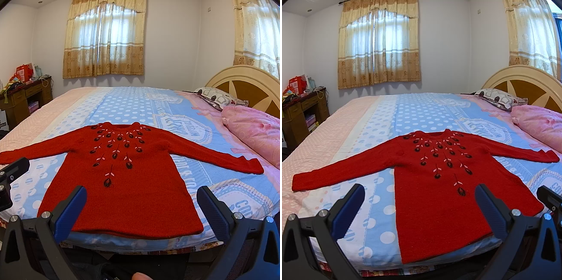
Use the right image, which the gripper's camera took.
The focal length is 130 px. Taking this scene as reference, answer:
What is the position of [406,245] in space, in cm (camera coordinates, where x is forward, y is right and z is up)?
(18.1, -2.6, -19.1)

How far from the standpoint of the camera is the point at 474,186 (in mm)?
320

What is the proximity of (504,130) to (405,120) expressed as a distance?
60.7 centimetres

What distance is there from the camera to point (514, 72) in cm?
111.7

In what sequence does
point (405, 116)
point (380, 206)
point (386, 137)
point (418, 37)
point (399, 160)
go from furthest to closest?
1. point (418, 37)
2. point (405, 116)
3. point (386, 137)
4. point (399, 160)
5. point (380, 206)

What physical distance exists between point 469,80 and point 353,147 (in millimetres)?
2436

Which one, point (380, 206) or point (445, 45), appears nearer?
point (380, 206)

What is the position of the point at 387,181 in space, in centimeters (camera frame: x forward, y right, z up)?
(35.6, -9.9, -12.0)

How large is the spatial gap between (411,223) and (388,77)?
2258mm

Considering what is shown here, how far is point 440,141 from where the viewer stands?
0.558m

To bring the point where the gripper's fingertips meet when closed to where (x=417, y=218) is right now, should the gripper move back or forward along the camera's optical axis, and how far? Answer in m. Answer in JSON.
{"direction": "forward", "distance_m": 0.113}

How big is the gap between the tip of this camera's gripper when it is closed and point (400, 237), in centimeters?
16.2

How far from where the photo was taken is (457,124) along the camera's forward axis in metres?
0.718

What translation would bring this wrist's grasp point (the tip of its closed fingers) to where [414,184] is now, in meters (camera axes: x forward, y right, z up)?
(0.208, -0.018, -0.077)

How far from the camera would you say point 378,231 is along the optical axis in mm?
214

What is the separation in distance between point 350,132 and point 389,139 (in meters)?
0.249

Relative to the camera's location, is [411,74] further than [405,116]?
Yes

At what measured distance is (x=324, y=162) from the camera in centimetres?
40.9

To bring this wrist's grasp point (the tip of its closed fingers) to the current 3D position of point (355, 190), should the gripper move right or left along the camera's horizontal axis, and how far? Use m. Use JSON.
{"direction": "left", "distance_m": 0.049}

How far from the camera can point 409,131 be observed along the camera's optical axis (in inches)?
25.54

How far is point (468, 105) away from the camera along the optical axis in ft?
3.617

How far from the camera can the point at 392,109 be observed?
0.926 m

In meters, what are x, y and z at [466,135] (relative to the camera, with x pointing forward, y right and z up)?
(0.602, 0.212, 0.023)

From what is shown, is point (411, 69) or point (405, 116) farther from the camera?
point (411, 69)

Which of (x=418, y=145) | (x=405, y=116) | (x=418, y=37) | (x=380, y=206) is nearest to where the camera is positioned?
(x=380, y=206)

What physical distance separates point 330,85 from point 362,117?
1.909 metres

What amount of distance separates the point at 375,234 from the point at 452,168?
0.288 m
